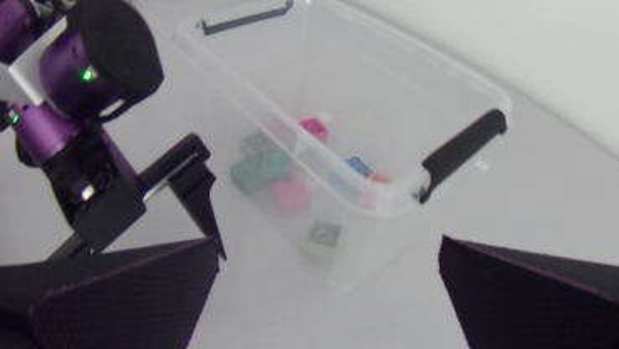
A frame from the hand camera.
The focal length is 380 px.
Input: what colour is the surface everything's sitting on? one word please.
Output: white
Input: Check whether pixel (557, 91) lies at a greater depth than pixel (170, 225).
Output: yes
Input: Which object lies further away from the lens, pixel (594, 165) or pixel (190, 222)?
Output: pixel (594, 165)
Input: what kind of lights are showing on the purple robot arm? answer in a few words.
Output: small green lights
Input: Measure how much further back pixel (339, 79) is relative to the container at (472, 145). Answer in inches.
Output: 7.7 in
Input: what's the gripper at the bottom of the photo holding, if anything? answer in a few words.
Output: nothing, it's empty
